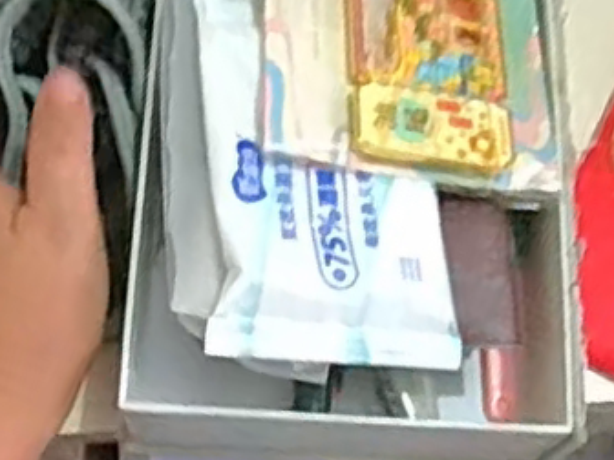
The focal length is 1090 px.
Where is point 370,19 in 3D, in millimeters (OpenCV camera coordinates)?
(21, -70, 371)

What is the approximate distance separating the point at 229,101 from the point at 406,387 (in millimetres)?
109

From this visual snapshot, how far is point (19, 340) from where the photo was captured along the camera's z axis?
0.314 meters

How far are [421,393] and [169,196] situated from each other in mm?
106

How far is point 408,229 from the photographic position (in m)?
0.343

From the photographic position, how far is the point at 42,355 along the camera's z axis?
31.8 cm

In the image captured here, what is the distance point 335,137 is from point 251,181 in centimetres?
3.1

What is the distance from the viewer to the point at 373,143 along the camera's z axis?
34.5 cm

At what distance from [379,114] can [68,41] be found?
117 millimetres

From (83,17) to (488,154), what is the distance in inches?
5.74

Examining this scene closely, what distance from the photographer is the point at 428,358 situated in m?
0.334

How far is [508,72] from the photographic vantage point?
0.376 meters

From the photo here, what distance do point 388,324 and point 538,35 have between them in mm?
124

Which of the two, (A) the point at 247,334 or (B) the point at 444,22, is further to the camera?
(B) the point at 444,22

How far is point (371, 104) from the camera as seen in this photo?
1.148 ft

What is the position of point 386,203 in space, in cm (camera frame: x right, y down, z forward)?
(2.5, -0.8, 34.5)

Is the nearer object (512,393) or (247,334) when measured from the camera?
(247,334)

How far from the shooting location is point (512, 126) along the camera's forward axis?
1.189 feet

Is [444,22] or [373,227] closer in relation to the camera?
[373,227]

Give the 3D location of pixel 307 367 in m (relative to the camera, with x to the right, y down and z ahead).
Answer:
(0.000, 0.042, 0.329)

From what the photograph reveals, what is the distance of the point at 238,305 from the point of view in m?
0.316
